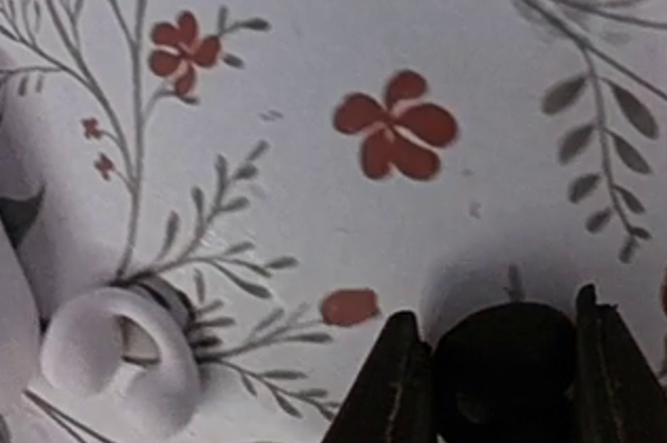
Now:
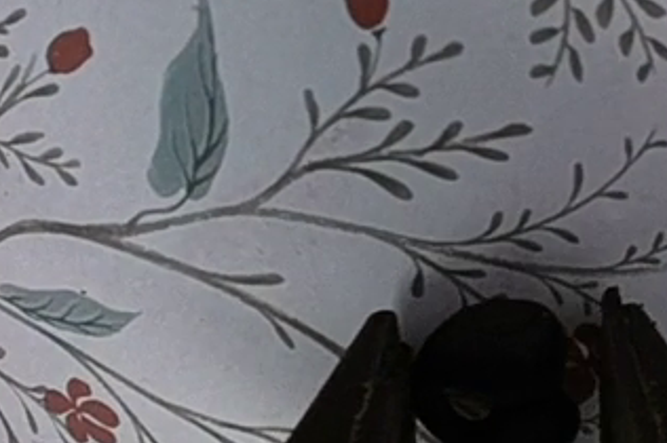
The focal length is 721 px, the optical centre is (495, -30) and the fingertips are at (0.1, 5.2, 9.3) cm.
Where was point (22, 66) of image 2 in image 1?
[286, 311]
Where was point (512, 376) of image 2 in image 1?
out of view
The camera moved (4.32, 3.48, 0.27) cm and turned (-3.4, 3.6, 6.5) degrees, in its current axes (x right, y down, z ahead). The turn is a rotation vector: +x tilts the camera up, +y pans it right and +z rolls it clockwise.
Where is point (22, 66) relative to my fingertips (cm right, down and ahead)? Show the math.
Match in image 1: (286, 311)
Lens distortion: too large to triangulate
Estimated depth ≈ 9.8 cm
Right of the camera ≈ -7.6 cm
Down from the camera ≈ 1.5 cm
From the fingertips = (right, down, depth) − fingertips = (-7.6, 1.5, 9.8) − (0.1, 5.2, 9.3) = (-7.7, -3.7, 0.5) cm
Between the fingers? no
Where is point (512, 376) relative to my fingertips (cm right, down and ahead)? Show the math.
Match in image 1: out of view, so can't triangulate
Estimated depth ≈ 9.0 cm
Right of the camera ≈ 0.2 cm
Down from the camera ≈ 5.7 cm
From the fingertips = (right, down, depth) − fingertips = (0.2, 5.7, 9.0) − (0.1, 5.2, 9.3) = (0.1, 0.5, -0.3) cm
Between the fingers? yes
